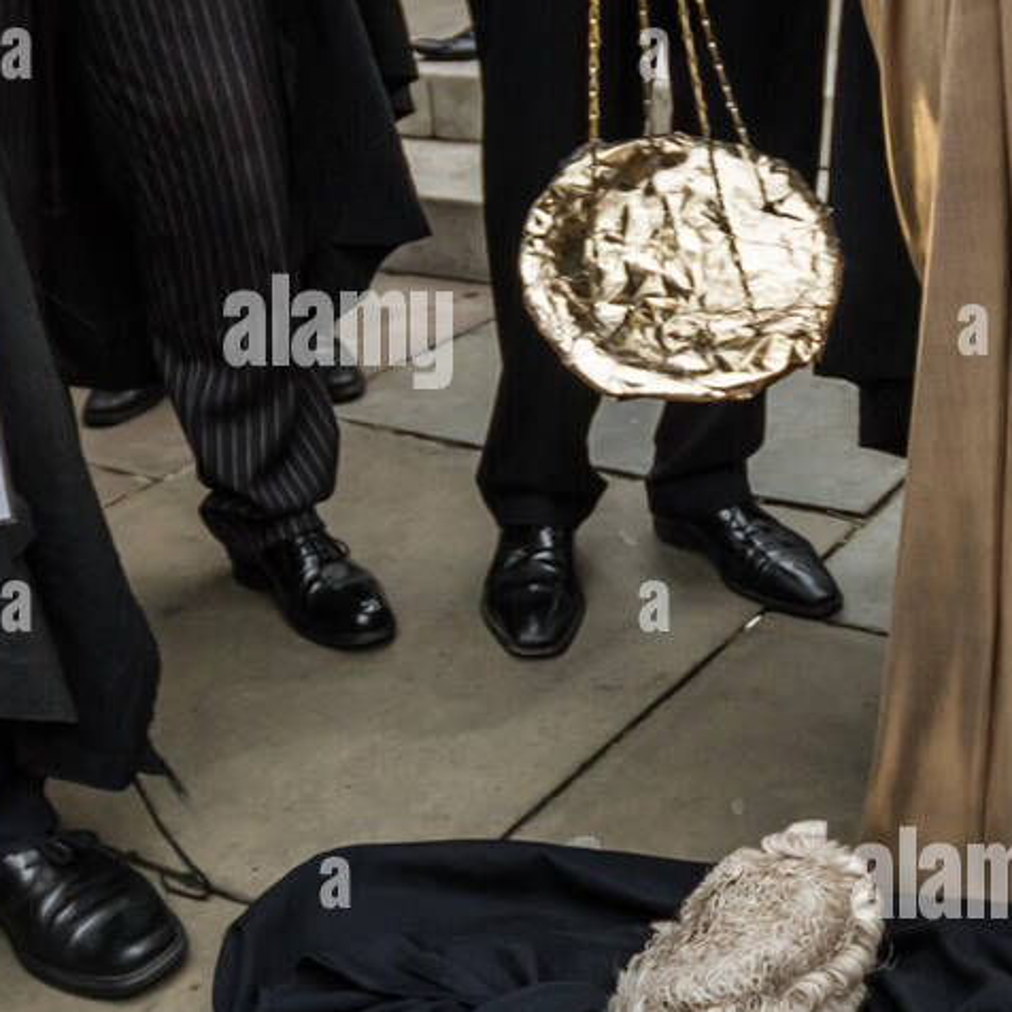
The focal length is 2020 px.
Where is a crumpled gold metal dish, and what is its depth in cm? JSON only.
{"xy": [679, 268], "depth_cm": 139.9}
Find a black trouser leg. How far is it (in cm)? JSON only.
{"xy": [547, 11], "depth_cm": 173.2}
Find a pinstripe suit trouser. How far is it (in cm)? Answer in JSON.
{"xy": [152, 98], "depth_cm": 176.2}
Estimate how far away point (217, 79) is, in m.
1.765
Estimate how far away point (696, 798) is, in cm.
158.0
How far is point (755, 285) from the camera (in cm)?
137.4
